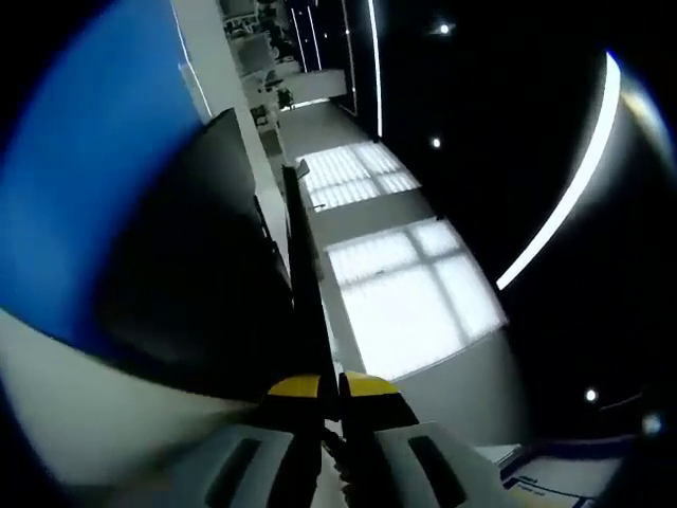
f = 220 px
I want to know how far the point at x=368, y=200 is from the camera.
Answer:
3.16 m
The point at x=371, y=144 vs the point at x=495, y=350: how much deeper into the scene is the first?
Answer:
2.15 m
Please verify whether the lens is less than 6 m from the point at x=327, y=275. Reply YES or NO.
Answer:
YES
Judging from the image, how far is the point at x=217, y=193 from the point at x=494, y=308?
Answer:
2.84 m
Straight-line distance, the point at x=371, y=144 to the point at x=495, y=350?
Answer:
4.18 m
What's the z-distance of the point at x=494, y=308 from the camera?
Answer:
2.12 m
